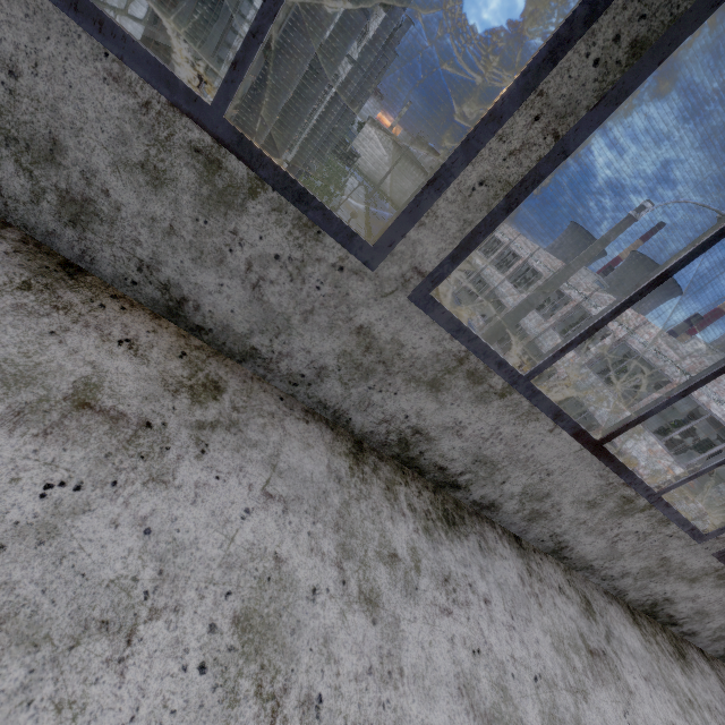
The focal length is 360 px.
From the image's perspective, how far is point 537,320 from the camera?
25.3 m

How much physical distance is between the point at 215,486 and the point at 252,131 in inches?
292

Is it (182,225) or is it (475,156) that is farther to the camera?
(182,225)

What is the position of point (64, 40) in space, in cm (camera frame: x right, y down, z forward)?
(-95, -103, 115)

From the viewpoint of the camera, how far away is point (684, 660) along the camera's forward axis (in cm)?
317

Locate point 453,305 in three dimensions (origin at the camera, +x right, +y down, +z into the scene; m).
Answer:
(7.93, -4.97, 31.52)

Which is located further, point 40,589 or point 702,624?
point 702,624

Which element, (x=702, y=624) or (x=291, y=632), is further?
(x=702, y=624)

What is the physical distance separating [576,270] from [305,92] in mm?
8432

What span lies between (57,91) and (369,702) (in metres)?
2.27

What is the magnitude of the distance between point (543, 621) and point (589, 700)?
372mm

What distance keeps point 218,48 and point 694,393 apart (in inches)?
781

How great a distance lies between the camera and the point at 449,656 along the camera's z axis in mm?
1492

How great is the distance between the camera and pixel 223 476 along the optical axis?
1346 mm

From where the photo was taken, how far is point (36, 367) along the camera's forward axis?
1.16 m

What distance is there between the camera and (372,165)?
67.6m

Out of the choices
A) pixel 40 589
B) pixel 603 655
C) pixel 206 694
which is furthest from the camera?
pixel 603 655

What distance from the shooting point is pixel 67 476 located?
3.34 ft

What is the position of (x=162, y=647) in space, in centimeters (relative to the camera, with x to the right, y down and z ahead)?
(-50, 72, 91)

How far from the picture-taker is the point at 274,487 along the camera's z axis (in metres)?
1.47

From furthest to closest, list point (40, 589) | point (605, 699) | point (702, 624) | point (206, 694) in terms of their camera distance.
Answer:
point (702, 624) > point (605, 699) > point (206, 694) > point (40, 589)

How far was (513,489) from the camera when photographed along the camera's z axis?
92.3 inches

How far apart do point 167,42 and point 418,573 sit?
722 centimetres
